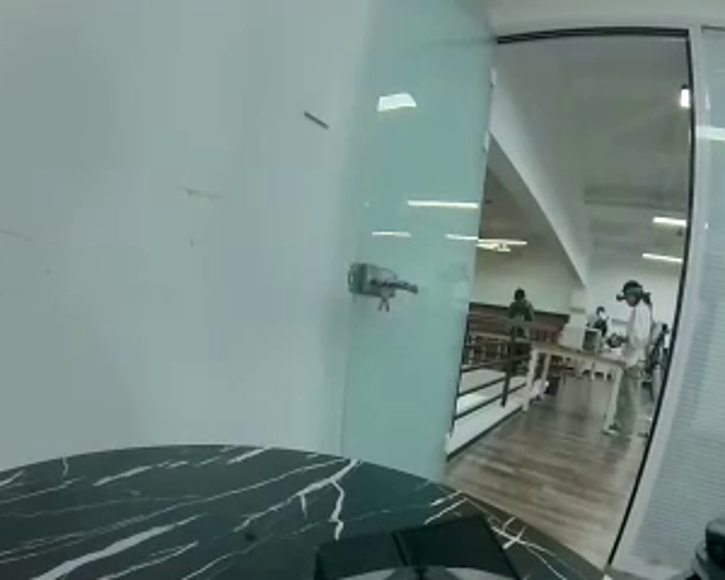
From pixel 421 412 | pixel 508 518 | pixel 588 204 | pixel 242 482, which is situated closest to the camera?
pixel 508 518

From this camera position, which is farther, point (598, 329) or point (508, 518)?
point (598, 329)

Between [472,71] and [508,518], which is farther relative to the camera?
[472,71]

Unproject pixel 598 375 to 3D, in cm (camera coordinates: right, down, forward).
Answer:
(265.7, 85.3, 352.9)

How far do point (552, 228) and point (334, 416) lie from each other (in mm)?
3201

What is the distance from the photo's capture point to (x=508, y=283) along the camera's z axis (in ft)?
13.011

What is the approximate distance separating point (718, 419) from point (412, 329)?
50.96 inches

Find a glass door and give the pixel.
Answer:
(416,245)

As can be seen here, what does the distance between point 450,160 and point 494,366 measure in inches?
103.90

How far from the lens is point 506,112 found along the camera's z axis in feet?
7.482

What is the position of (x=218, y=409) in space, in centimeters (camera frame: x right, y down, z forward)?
(-32.3, 24.8, 75.9)

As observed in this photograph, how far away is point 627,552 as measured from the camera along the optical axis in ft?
3.521

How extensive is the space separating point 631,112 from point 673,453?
280.3 cm

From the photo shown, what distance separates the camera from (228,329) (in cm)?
78.8

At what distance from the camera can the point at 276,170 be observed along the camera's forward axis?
87.0 cm

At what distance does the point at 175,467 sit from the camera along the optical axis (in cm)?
43.3

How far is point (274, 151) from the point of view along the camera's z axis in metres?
0.861

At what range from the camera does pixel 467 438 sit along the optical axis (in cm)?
267.7
